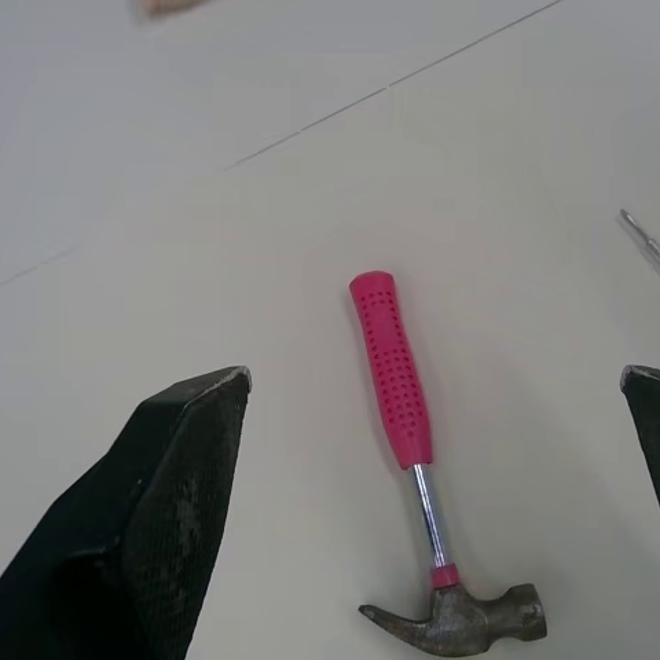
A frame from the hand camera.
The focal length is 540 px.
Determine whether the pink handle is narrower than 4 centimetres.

Yes.

